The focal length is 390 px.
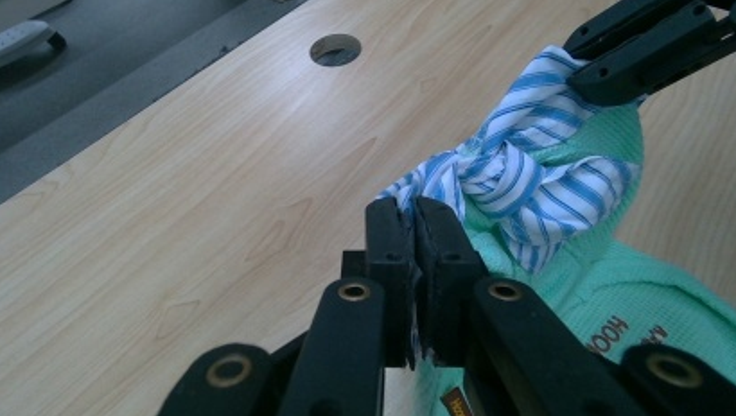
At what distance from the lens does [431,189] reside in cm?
11.5

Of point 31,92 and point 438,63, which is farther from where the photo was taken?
point 31,92

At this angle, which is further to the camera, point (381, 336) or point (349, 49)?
point (349, 49)

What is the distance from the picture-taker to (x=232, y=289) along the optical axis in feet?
0.805

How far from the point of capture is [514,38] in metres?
0.355

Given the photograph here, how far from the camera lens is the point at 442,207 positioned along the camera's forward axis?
0.096 meters

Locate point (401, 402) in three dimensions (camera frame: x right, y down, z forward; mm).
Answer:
(17, 102, 204)

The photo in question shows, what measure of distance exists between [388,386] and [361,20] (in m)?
0.333

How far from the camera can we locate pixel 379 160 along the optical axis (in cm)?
29.2

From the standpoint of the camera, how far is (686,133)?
0.284m

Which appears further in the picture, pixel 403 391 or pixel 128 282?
pixel 128 282

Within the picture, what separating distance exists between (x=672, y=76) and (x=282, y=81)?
0.290 meters

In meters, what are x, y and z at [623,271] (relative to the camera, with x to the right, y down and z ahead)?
(0.145, 0.036, 0.221)

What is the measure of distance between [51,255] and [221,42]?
117.8 centimetres

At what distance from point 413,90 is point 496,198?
0.752 ft

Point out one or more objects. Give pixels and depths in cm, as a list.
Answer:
- green garment (630, 280): 21.8 cm
- striped cloth (523, 173): 11.6 cm

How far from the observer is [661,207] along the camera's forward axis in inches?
10.00

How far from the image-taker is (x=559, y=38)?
0.350 m
